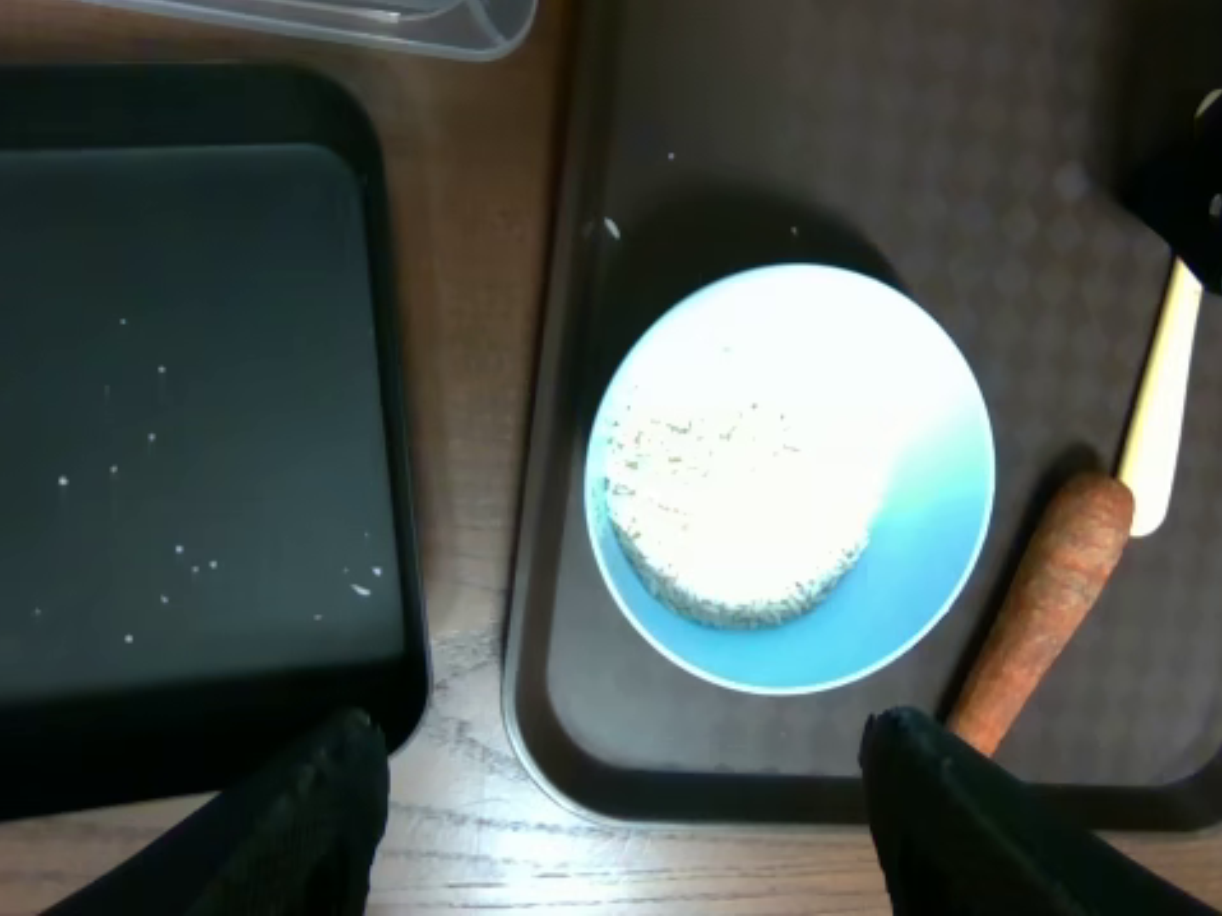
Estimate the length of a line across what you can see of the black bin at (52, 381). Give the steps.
True size ≈ 21.6 cm
Edge pixels: (106, 67), (112, 802)
Size in the image = √((112 - 106)² + (802 - 67)²) = 735 px
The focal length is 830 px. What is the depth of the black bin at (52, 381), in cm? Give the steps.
Depth = focal length · true size / size in the image = 830 · 21.6 / 735 = 24.4 cm
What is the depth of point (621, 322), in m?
0.264
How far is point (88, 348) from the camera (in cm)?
23.8
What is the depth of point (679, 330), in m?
0.247
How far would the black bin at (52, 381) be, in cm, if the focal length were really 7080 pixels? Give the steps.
Depth = focal length · true size / size in the image = 7080 · 21.6 / 735 = 208.1 cm
